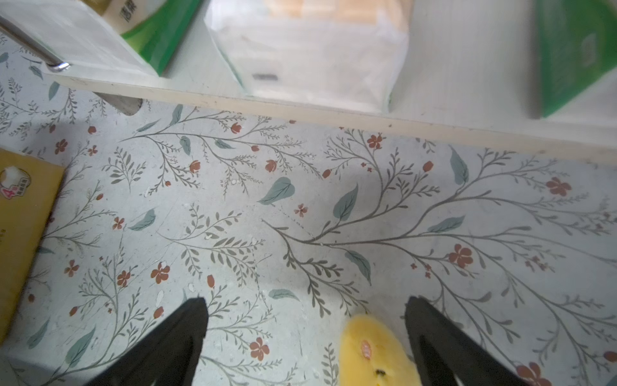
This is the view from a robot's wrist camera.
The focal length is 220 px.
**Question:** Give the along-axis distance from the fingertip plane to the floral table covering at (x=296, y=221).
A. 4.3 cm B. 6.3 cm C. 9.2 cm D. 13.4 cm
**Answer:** C

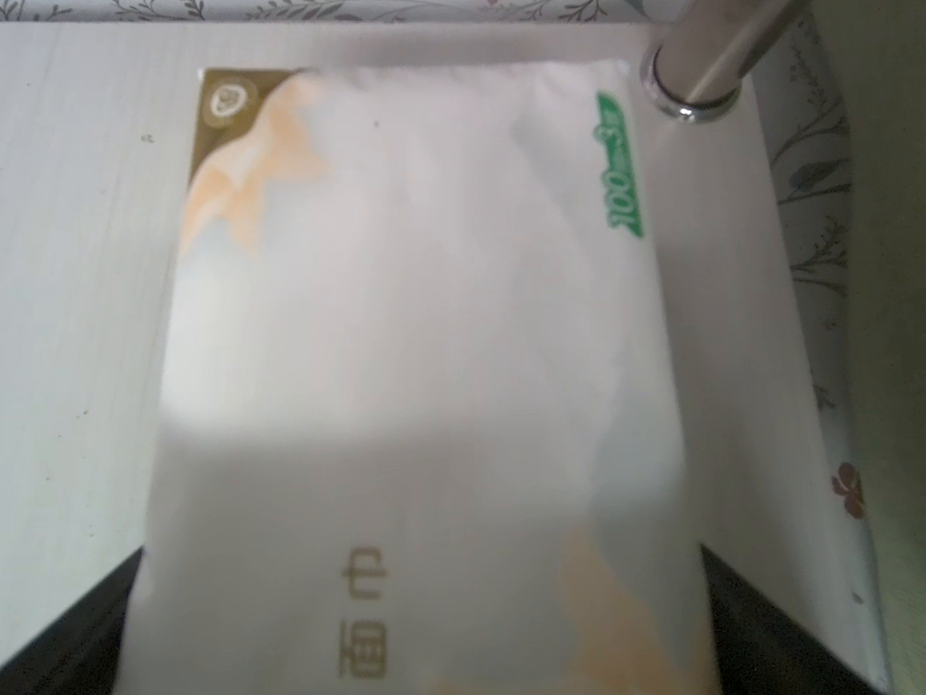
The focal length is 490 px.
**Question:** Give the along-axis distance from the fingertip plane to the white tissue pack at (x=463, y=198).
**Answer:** 1.8 cm

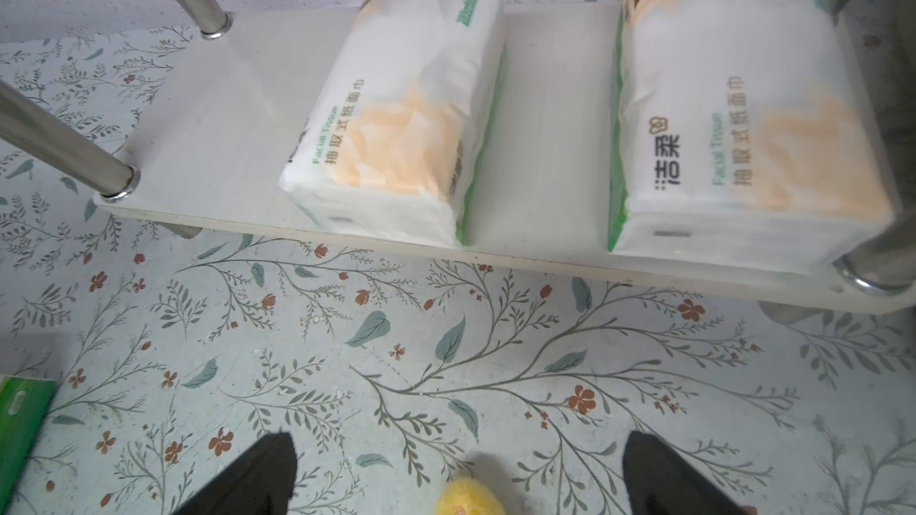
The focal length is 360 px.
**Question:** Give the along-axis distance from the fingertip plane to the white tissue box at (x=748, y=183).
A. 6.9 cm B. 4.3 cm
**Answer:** A

